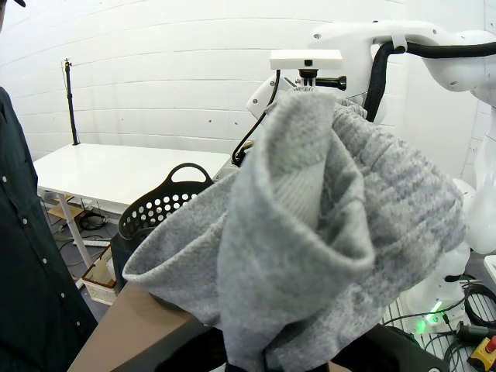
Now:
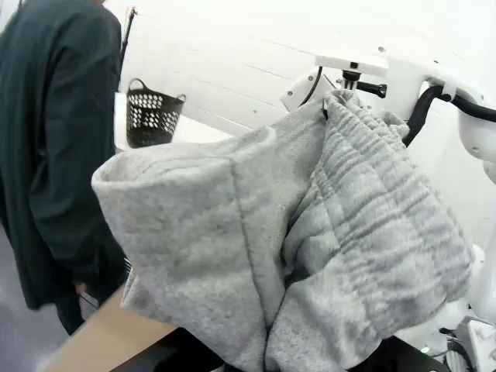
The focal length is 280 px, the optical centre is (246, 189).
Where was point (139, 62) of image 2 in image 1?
[88, 109]
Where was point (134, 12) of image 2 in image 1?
[69, 64]
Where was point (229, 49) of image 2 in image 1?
[167, 69]
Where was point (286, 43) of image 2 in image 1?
[218, 46]
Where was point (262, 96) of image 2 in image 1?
[211, 104]
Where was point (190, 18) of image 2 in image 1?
[123, 53]
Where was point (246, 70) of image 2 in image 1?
[189, 83]
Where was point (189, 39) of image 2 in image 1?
[128, 72]
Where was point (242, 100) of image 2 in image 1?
[194, 114]
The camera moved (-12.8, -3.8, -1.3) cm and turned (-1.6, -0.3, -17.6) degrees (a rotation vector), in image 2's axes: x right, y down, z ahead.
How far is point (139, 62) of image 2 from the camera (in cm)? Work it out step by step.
In image 1: (88, 109)
Lens distortion: too large to triangulate
Estimated depth ≈ 181.6 cm
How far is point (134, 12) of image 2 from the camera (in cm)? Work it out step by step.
In image 1: (69, 64)
Lens distortion: too large to triangulate
Estimated depth ≈ 130.1 cm
